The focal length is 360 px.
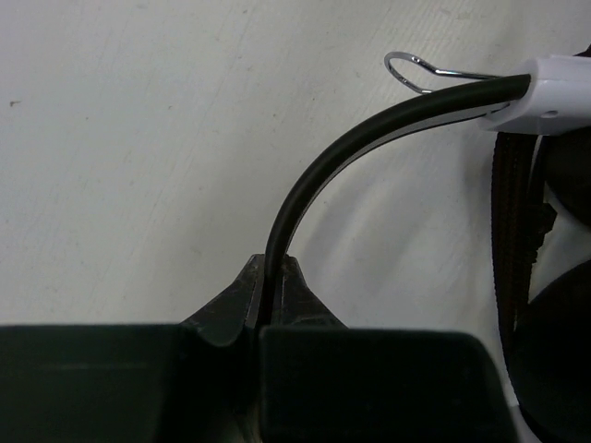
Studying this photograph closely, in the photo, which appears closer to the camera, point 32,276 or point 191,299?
point 191,299

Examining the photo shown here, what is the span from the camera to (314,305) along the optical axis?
0.306 ft

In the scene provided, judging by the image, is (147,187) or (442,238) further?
(147,187)

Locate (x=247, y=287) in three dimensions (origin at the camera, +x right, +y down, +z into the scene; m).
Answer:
(-0.012, 0.018, 0.106)

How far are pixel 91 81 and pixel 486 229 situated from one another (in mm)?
258

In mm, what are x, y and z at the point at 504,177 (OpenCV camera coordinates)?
(95, -21, 158)

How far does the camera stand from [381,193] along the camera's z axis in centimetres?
19.6

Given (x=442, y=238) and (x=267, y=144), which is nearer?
(x=442, y=238)

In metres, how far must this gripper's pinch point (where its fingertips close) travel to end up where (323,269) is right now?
0.067

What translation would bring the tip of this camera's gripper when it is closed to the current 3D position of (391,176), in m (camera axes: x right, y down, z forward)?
(0.060, -0.043, 0.045)

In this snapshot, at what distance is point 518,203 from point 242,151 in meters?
0.145

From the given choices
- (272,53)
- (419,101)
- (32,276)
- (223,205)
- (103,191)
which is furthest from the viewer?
(32,276)

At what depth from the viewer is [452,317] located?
194 millimetres

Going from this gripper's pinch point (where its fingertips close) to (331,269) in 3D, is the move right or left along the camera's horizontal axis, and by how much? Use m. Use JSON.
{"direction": "right", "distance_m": 0.030}

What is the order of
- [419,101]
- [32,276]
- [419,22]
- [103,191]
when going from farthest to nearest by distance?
1. [32,276]
2. [103,191]
3. [419,22]
4. [419,101]

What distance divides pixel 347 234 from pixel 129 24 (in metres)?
0.189

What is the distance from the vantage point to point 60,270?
26.7cm

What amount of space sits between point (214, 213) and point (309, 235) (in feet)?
0.202

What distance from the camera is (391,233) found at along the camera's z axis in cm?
19.8

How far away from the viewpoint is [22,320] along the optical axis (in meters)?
0.285

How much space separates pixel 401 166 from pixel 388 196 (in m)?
0.017

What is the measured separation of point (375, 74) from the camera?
19.0 cm

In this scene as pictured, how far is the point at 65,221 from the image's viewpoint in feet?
0.853

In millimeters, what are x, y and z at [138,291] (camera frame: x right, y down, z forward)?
(-104, 46, 249)

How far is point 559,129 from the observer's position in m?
0.129

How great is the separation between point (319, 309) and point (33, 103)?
273mm

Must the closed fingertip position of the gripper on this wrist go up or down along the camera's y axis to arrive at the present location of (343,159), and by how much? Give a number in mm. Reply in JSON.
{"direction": "up", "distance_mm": 39}
